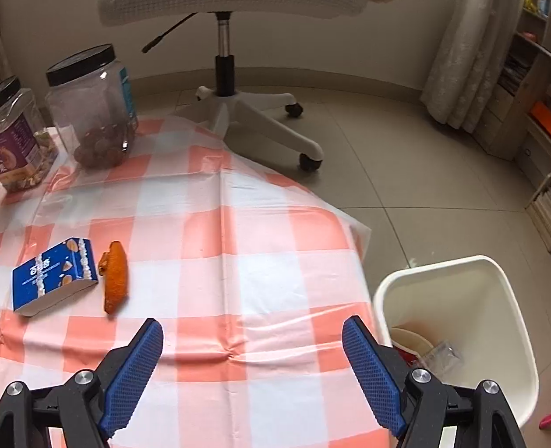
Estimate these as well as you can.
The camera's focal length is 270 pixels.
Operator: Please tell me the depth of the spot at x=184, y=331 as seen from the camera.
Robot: 19.4 centimeters
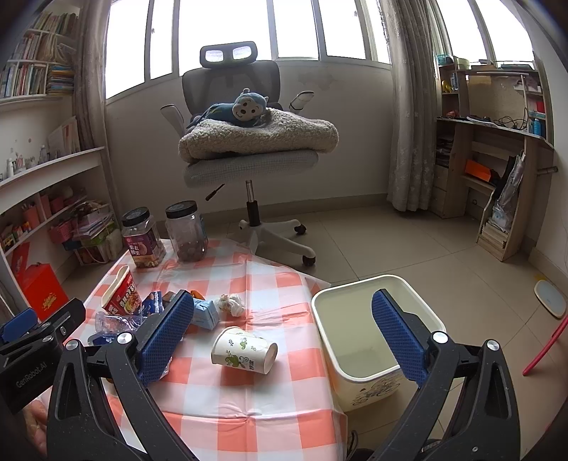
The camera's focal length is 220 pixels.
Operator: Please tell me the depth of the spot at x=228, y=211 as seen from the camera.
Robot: 147.6 centimeters
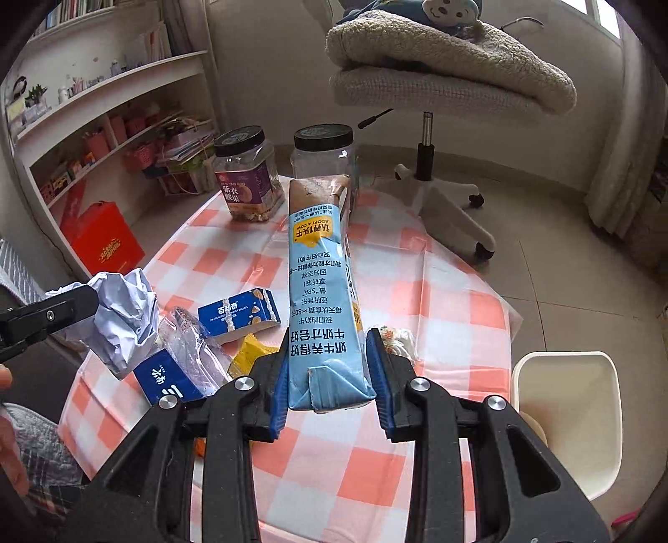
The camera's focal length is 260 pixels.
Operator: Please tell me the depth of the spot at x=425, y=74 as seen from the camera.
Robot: 33.7 centimeters
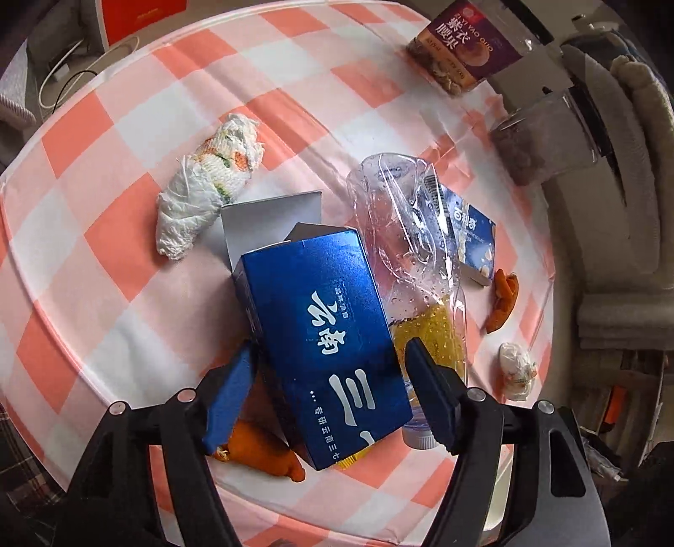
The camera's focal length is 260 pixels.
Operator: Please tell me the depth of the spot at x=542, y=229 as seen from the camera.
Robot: 28.6 centimeters
